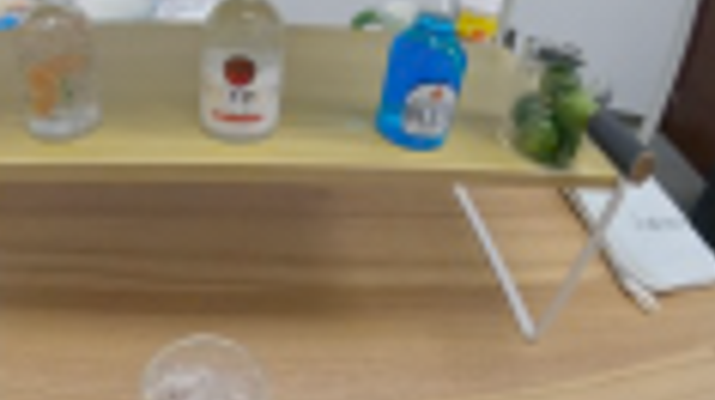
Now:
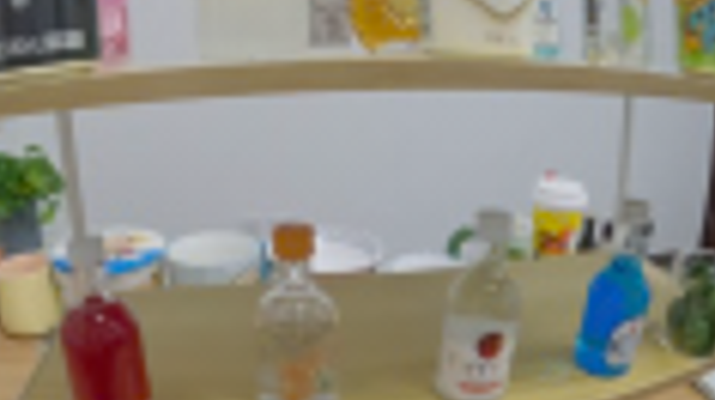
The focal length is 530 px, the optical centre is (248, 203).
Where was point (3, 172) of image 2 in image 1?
out of view
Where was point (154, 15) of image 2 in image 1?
out of view
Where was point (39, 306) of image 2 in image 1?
out of view
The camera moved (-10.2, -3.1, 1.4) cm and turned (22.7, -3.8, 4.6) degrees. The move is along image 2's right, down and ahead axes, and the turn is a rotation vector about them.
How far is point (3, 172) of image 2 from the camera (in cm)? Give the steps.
In image 1: out of view, so can't triangulate
Depth by eye ≈ 134.3 cm
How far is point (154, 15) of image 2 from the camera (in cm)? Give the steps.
In image 1: out of view, so can't triangulate
Depth by eye ≈ 191.6 cm
